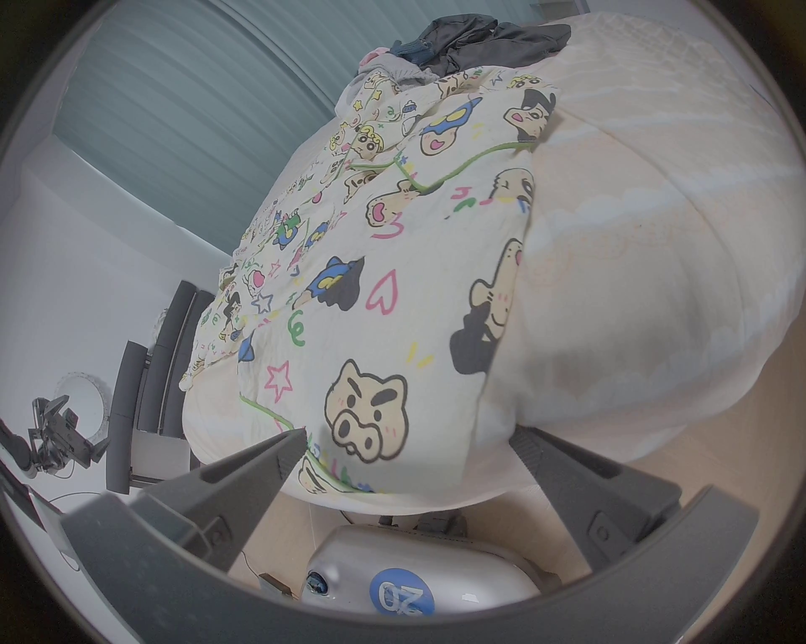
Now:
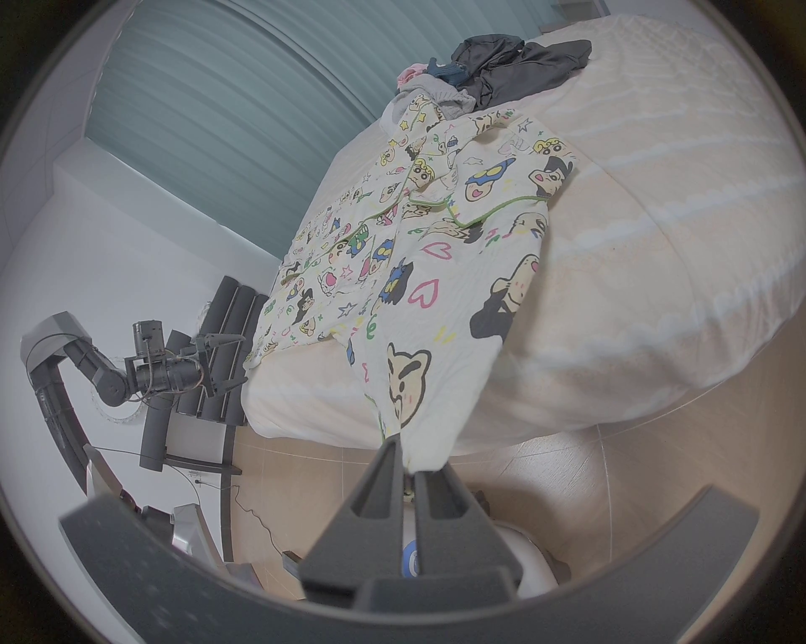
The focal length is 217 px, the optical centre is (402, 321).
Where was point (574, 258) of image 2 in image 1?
[581, 238]
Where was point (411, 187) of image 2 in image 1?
[353, 158]
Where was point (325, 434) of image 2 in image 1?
hidden
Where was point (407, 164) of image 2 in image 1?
[353, 138]
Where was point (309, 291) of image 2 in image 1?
[235, 295]
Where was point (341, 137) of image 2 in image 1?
[303, 131]
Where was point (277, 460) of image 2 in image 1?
hidden
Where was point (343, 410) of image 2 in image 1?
hidden
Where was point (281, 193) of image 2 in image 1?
[240, 190]
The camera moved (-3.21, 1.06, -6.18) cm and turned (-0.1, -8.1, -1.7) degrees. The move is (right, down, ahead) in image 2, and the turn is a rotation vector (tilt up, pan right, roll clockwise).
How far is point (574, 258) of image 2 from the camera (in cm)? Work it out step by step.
Same point in image 1: (581, 238)
Lens distortion: too large to triangulate
Depth ~ 12.3 cm
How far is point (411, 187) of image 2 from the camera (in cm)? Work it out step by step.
Same point in image 1: (353, 158)
Lens distortion: too large to triangulate
Depth ~ 26.8 cm
